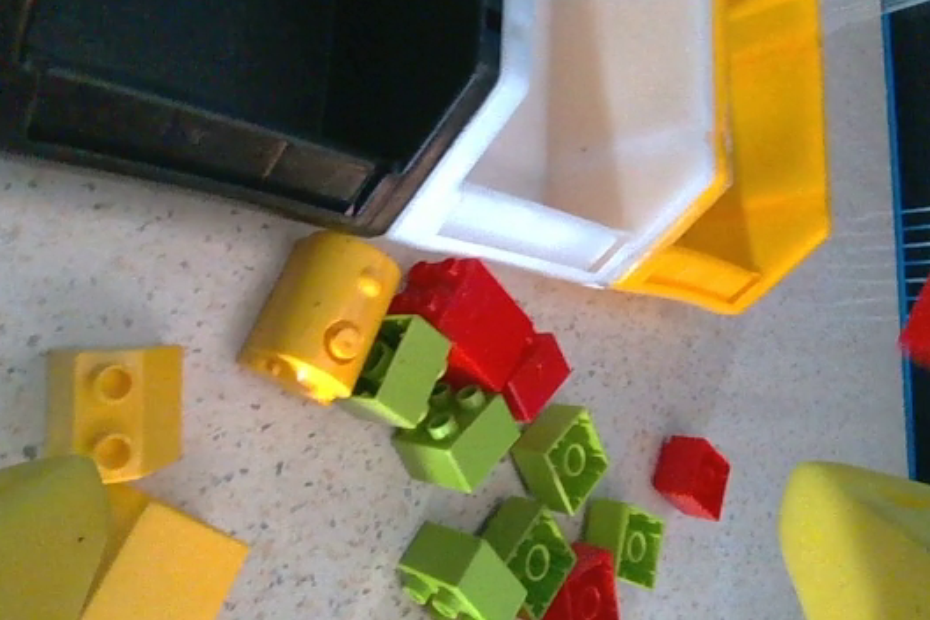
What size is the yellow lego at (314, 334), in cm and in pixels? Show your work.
Real size ≈ 5.0 cm
Opposite edges: (287, 389), (361, 241)
Size in the image = sqrt((361 - 287)^2 + (389 - 241)^2) = 165 px
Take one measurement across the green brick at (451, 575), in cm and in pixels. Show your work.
Real size ≈ 4.3 cm
Opposite edges: (408, 547), (514, 616)
Size in the image = sqrt((514 - 408)^2 + (616 - 547)^2) = 126 px
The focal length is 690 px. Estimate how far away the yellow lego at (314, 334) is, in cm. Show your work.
Depth = focal length * real size / size in the image = 690 * 5.0 / 165 = 20.9 cm
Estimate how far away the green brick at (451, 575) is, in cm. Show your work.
Depth = focal length * real size / size in the image = 690 * 4.3 / 126 = 23.5 cm
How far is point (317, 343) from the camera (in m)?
0.20
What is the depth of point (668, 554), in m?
0.36
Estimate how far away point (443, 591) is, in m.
0.23
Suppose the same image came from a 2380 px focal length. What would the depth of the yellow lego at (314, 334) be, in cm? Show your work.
Depth = focal length * real size / size in the image = 2380 * 5.0 / 165 = 72.1 cm
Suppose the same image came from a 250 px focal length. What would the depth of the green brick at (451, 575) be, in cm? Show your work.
Depth = focal length * real size / size in the image = 250 * 4.3 / 126 = 8.5 cm
